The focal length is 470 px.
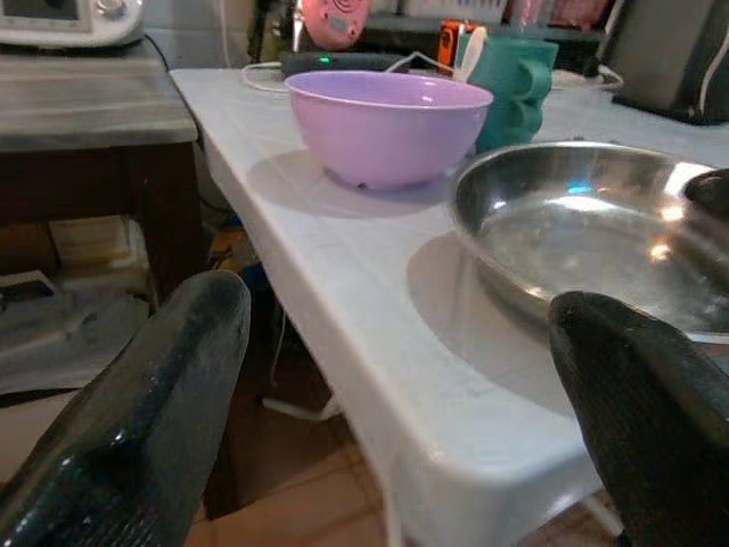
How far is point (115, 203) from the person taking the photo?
0.47m

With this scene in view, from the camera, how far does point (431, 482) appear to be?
14.9cm

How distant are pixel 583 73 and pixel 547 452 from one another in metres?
0.89

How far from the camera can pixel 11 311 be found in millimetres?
856

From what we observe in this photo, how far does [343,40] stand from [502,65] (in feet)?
1.51

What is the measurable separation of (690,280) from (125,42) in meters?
0.82

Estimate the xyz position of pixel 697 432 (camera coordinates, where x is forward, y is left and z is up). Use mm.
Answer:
(60, -42, -20)

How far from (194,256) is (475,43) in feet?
1.21

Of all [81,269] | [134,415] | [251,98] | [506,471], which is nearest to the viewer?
[134,415]

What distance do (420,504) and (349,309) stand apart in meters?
0.09

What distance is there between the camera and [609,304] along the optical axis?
0.09 meters

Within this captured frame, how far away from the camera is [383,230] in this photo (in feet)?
0.90

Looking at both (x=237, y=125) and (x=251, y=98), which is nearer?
(x=237, y=125)

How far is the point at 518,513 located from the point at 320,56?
661 millimetres

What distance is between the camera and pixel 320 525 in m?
0.84

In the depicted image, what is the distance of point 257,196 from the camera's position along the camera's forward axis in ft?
1.02

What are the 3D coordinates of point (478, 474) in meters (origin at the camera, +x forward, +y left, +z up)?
(0.142, -0.033, -0.061)

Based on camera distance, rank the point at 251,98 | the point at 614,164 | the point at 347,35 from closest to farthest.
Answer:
the point at 614,164
the point at 251,98
the point at 347,35

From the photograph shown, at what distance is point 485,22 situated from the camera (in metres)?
0.90

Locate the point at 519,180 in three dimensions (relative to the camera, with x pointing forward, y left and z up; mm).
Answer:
(279, -89, 57)

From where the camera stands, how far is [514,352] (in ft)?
0.62

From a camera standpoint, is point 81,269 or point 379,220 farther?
point 81,269

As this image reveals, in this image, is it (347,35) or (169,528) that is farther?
(347,35)
